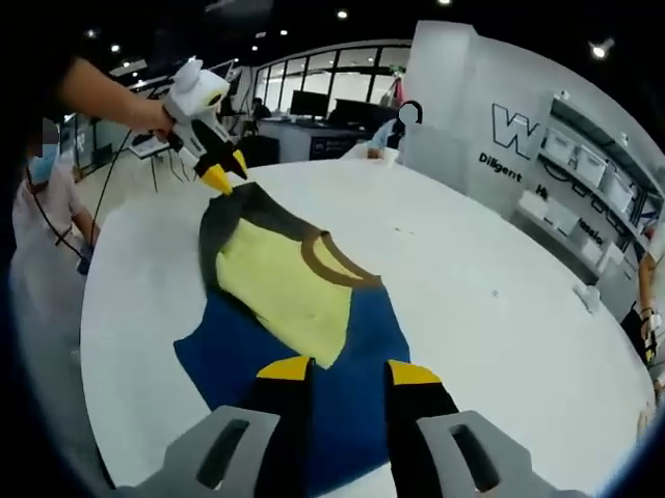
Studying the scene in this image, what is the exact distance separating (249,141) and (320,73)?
2.818 metres

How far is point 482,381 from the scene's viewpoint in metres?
0.193

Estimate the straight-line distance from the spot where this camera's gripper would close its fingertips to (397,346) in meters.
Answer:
0.108

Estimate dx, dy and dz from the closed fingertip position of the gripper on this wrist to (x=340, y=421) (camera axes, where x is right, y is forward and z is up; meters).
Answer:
(-0.015, 0.013, -0.074)

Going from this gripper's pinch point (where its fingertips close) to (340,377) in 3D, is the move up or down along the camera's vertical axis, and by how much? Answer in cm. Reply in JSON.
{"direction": "down", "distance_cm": 4.5}

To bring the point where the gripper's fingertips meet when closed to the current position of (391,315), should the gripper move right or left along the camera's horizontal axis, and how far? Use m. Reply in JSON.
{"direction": "right", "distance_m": 0.044}

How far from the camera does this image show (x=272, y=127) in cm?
216.5

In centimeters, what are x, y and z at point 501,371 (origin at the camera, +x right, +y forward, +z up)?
(20.2, 20.3, -14.5)

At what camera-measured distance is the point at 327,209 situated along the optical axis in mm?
448

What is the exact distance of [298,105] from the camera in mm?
2260

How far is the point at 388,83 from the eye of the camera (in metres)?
2.676

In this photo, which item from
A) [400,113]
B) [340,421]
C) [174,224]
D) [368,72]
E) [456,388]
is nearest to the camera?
[340,421]

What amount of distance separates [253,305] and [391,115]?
2.380m

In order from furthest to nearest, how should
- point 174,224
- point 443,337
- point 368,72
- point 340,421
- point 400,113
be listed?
point 368,72 > point 400,113 > point 174,224 > point 443,337 > point 340,421

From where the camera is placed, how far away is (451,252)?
0.405 metres

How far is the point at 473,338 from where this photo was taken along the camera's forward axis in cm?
24.4

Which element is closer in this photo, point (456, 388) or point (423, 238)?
point (456, 388)

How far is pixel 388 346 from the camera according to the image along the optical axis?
0.706 feet

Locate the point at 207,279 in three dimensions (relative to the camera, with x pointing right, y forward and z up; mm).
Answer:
(-180, 247, -26)

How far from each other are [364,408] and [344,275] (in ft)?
0.569

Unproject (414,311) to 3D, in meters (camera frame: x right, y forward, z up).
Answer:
(0.089, 0.269, -0.067)

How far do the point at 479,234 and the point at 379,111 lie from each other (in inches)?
88.05

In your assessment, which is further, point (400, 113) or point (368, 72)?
point (368, 72)

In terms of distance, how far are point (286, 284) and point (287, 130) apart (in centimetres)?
236.0

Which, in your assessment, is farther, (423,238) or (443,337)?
(423,238)

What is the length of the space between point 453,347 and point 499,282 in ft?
0.727

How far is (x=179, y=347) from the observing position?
16.4cm
